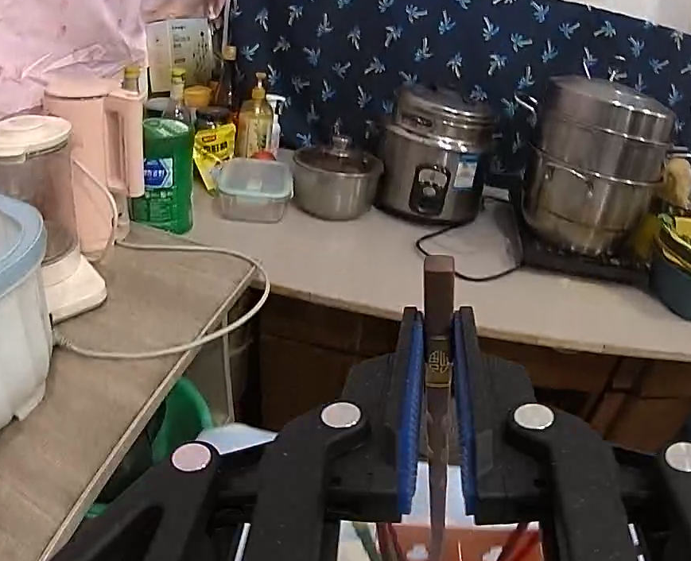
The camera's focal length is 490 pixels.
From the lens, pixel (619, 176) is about 0.775 m away.
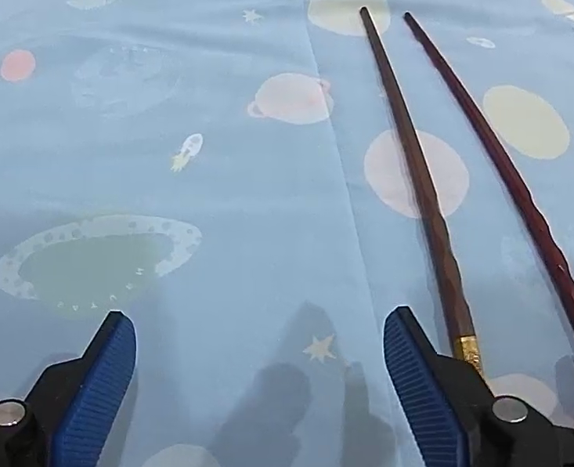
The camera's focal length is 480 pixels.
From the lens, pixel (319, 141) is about 0.202 m away.
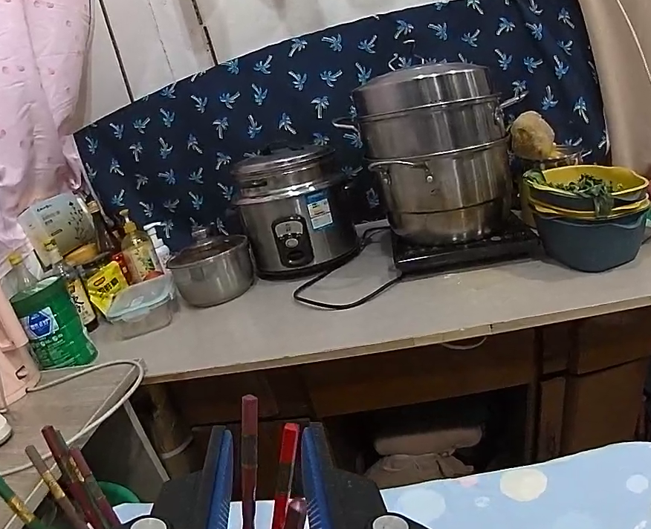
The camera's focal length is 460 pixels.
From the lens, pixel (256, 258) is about 1.021 m away.
